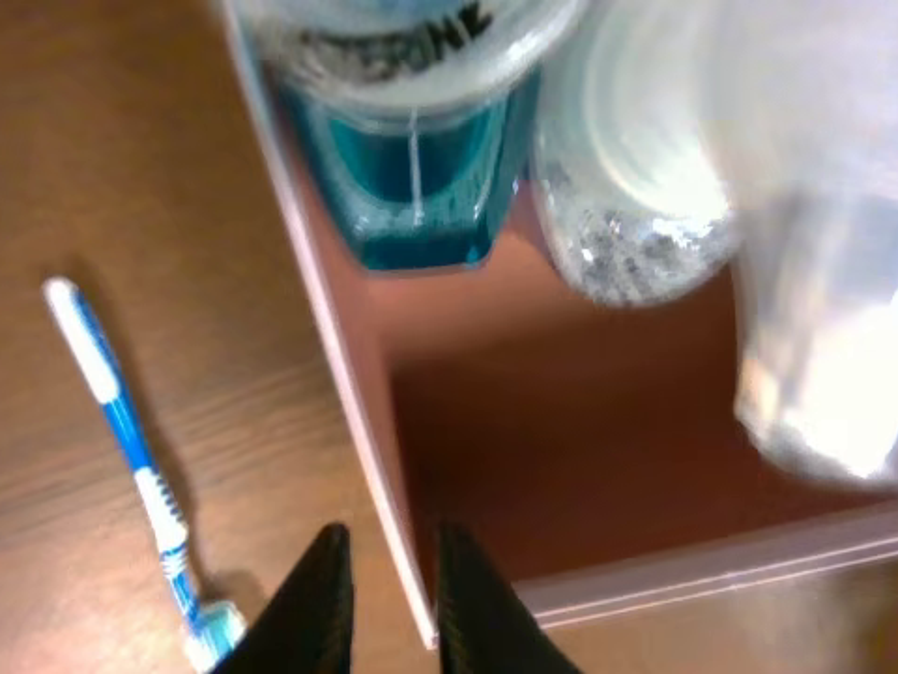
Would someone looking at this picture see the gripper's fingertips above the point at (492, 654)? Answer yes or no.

Yes.

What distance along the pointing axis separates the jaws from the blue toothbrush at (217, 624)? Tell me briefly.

It's 112 millimetres.

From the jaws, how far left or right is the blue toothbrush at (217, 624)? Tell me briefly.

Should be 80 millimetres to the left.

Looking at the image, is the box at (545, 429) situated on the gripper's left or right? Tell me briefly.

I'd say right.

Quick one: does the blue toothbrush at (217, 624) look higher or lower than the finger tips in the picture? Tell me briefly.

In the picture, the blue toothbrush at (217, 624) appears lower than the finger tips.

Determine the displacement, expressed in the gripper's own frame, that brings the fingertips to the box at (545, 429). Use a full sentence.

It's 58 millimetres to the right, 67 millimetres down and 131 millimetres forward.

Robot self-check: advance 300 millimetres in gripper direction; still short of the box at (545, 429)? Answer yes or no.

no

